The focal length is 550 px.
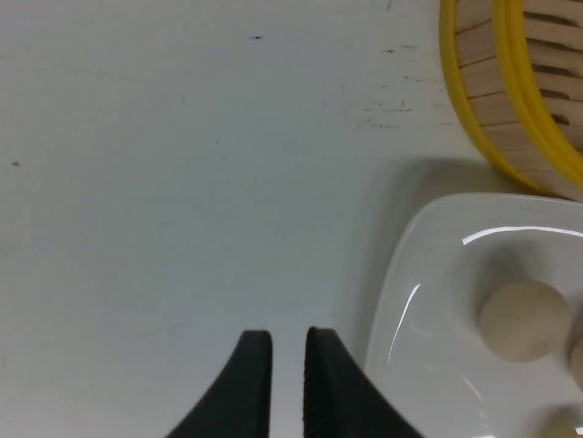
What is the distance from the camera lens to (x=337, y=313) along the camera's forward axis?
1.095 feet

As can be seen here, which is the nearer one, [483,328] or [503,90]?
[503,90]

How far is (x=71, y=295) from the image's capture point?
29.1 centimetres

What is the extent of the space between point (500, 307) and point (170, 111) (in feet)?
0.718

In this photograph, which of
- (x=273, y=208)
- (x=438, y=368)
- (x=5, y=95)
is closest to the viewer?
(x=5, y=95)

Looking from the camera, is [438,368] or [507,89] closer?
[507,89]

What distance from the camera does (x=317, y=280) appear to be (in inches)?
12.94

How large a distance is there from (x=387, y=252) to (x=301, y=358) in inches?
3.27

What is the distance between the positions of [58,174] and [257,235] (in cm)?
11.2

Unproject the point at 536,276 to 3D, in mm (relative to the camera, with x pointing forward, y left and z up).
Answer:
(361, -157, -37)

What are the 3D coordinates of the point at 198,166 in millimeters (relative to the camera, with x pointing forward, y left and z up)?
(304, 52, 29)

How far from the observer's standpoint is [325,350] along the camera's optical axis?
0.339ft

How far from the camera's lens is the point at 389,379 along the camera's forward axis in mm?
340

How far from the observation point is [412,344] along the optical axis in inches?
13.45

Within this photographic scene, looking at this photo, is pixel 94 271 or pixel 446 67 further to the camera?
pixel 446 67

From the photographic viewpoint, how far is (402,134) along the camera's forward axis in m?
0.336

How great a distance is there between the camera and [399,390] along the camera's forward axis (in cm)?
34.2

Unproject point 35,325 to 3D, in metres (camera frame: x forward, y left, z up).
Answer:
(0.287, 0.137, -0.057)

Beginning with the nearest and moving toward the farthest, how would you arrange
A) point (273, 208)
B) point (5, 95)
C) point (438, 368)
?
point (5, 95)
point (273, 208)
point (438, 368)

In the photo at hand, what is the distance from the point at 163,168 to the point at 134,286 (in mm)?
67

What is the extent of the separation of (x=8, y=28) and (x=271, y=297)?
19.9 cm

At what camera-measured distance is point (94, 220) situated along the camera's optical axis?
0.956 feet

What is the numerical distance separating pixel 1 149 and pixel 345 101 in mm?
189
